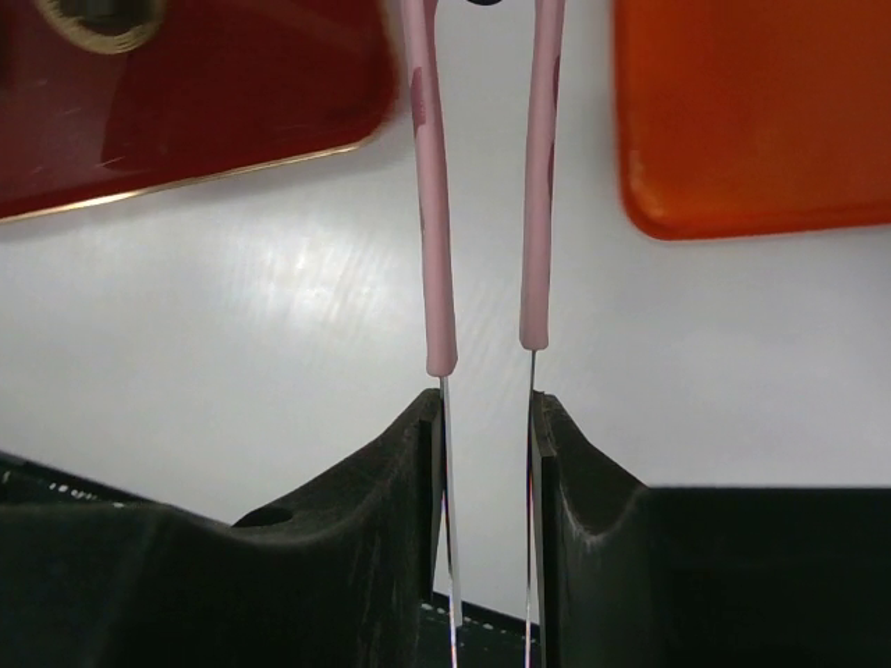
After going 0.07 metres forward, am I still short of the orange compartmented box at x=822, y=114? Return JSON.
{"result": true}
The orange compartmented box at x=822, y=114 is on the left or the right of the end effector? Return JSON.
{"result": "right"}
